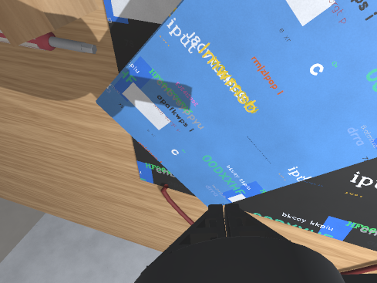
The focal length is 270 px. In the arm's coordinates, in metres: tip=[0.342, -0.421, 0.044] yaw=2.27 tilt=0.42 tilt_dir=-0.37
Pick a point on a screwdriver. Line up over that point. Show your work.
Screwdriver: pixel (39, 42)
Spot straight below the gripper: (255, 123)
Gap right in the picture ≈ -0.191 m
Gap up in the picture ≈ 0.029 m
Picture right, in the arm's axes = (cos(yaw), sin(yaw)) = (cos(2.27), sin(2.27)) = (-0.644, 0.765)
Picture up, in the arm's axes = (-sin(yaw), cos(yaw)) = (-0.765, -0.644)
Move = gap right × picture right + gap up × picture up = -0.191 × (-0.644, 0.765) + 0.029 × (-0.765, -0.644) = (0.101, -0.165) m
Target = tip + move = (0.342, -0.421) + (0.101, -0.165) = (0.443, -0.586) m
Length of the move = √(0.101² + (-0.165)²) = 0.193 m
Already lined up (within 0.02 m)? 0.193 ≥ 0.02, so no
